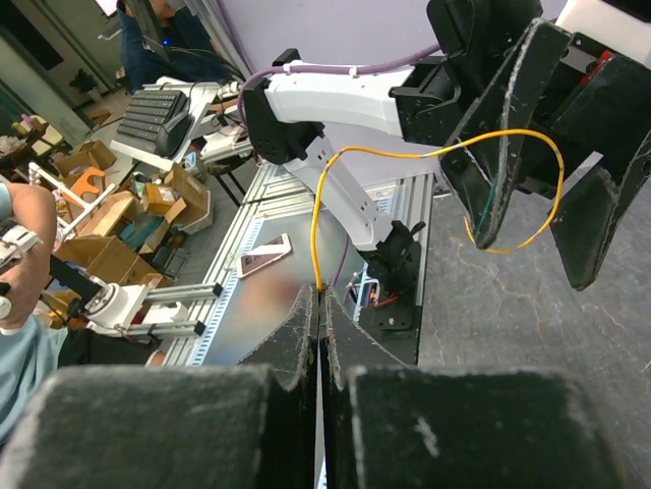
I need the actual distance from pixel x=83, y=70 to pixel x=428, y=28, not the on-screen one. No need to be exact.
543 cm

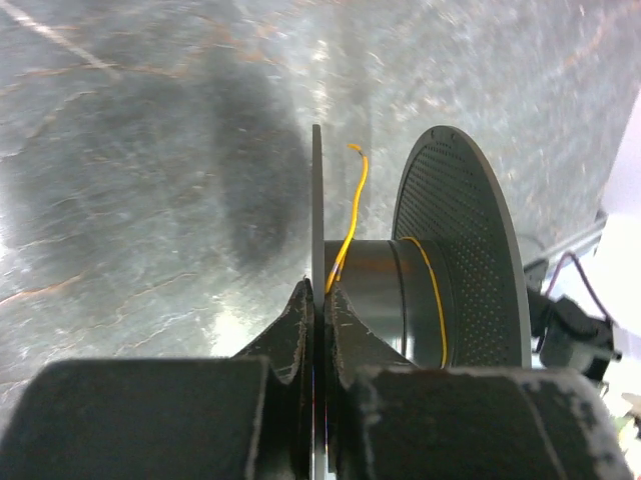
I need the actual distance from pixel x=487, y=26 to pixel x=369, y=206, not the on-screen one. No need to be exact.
19 cm

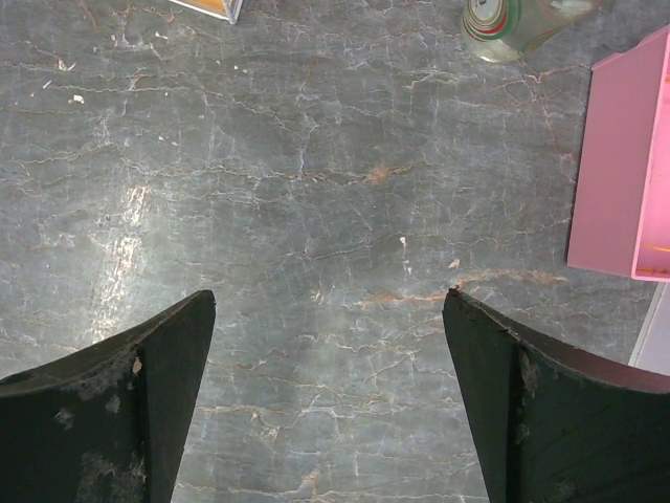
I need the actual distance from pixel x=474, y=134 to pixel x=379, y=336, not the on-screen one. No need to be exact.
18 cm

